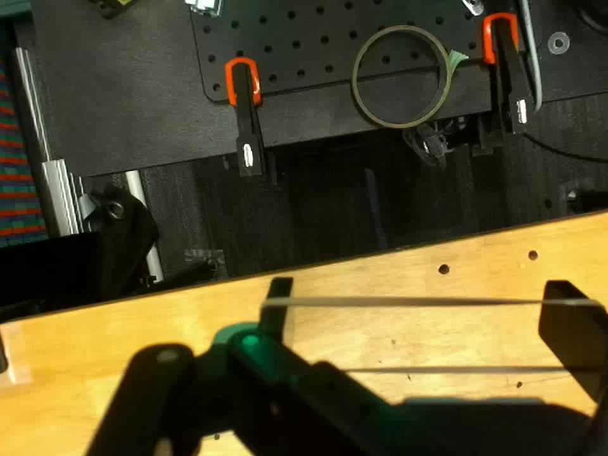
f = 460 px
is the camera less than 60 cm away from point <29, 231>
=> No.
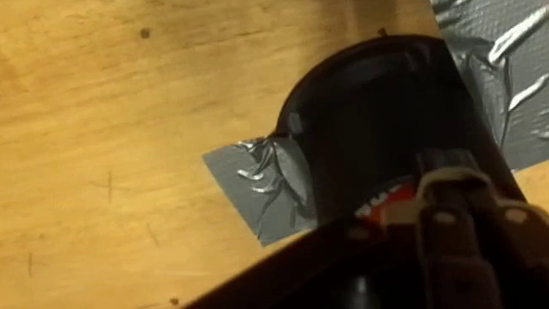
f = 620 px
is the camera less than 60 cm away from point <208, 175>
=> Yes.
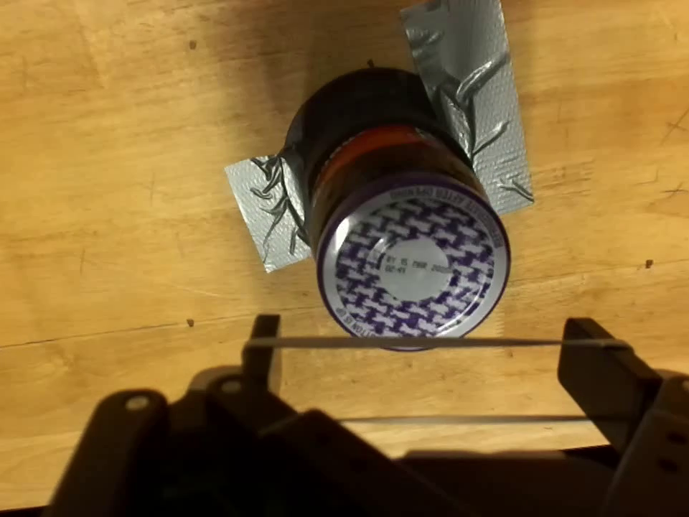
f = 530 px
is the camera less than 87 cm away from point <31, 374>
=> Yes.
